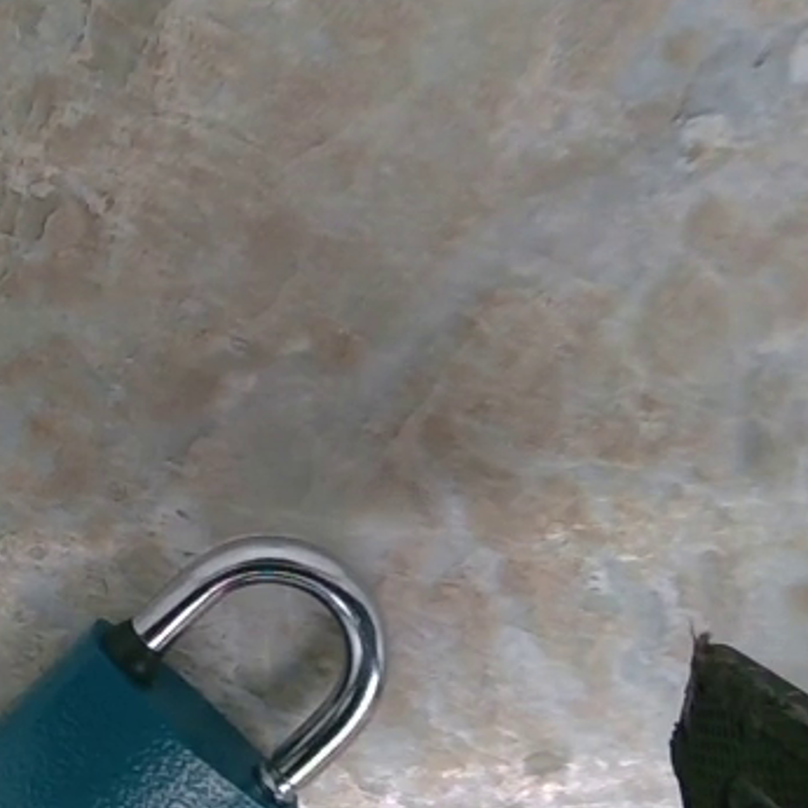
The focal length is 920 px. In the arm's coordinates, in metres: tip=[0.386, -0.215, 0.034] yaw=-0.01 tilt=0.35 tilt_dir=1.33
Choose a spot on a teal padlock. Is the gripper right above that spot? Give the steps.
Teal padlock: at (108, 806)
Spot straight below the gripper: (274, 599)
Gap right in the image ≈ -0.021 m
Gap up in the image ≈ -0.021 m
Image right, in the arm's axes = (cos(yaw), sin(yaw)) = (cos(-0.01), sin(-0.01)) = (1.000, -0.010)
Image up, in the arm's axes = (-sin(yaw), cos(yaw)) = (0.010, 1.000)
Move = gap right × image right + gap up × image up = -0.021 × (1.000, -0.010) + (-0.021) × (0.010, 1.000) = (-0.021, -0.021) m
New position = tip + move = (0.386, -0.215) + (-0.021, -0.021) = (0.365, -0.236) m
Length of the move = √((-0.021)² + (-0.021)²) = 0.030 m
Lined up (within 0.02 m)? 0.030 ≥ 0.02, so no
